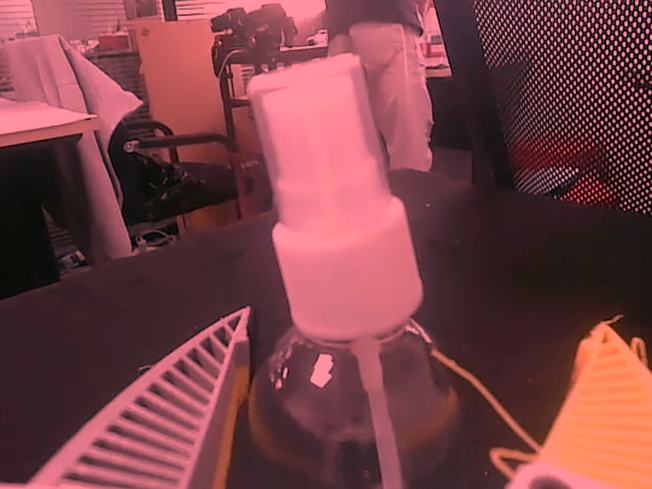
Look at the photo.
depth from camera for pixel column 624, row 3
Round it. approximately 13 inches
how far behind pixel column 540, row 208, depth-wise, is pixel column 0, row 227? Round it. approximately 37 inches
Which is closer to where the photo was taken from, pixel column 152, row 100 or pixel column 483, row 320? pixel column 483, row 320
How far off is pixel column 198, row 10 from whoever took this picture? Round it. approximately 113 inches
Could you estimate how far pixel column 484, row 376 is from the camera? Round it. approximately 10 inches
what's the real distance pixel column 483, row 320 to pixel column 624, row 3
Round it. approximately 8 inches
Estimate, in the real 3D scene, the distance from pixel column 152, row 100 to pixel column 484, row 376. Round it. approximately 107 inches
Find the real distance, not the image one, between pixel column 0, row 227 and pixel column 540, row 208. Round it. approximately 55 inches
